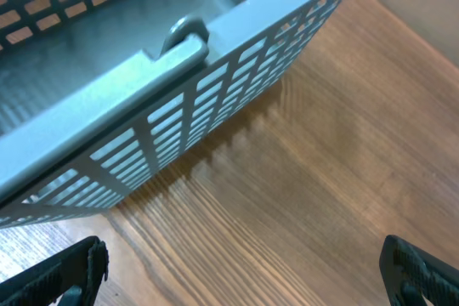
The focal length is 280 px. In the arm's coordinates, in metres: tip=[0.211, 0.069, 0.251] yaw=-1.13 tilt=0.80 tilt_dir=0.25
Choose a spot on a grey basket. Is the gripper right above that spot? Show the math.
Grey basket: pixel (93, 126)
Where the gripper would land: (201, 248)
Offset right in the image ≈ -0.049 m
Offset up in the image ≈ 0.036 m
Image right, in the arm's axes = (cos(yaw), sin(yaw)) = (cos(-1.13), sin(-1.13)) = (0.427, -0.904)
Image up, in the arm's axes = (-sin(yaw), cos(yaw)) = (0.904, 0.427)
Move = offset right * image right + offset up * image up = -0.049 * (0.427, -0.904) + 0.036 * (0.904, 0.427) = (0.012, 0.060) m
Target = tip + move = (0.211, 0.069) + (0.012, 0.060) = (0.223, 0.129) m
Length of the move = sqrt(0.012^2 + 0.060^2) = 0.061 m
Lined up (within 0.02 m)? 0.061 >= 0.02, so no
